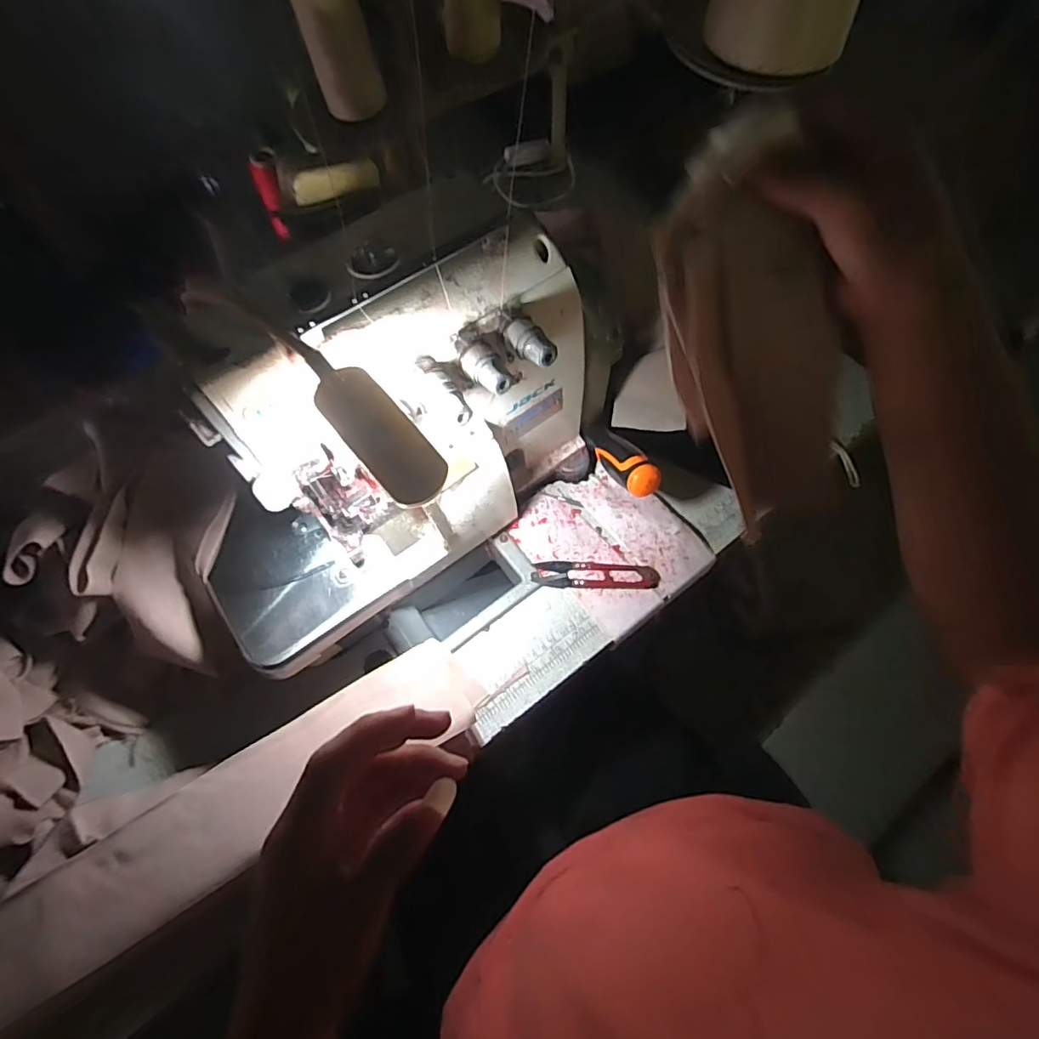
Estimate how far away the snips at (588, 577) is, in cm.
46.5
